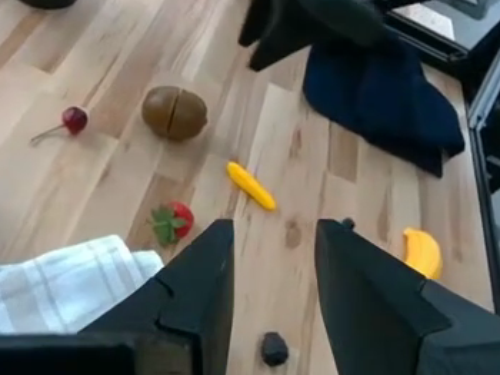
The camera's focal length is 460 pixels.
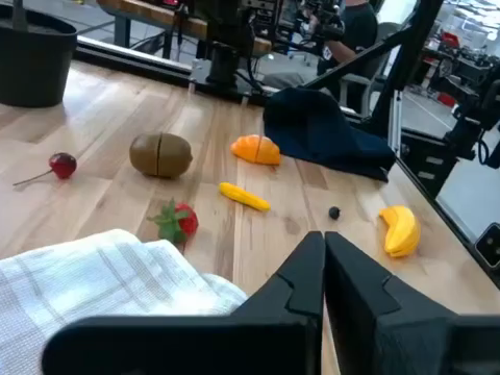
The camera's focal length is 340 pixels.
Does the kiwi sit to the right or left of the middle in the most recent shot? left
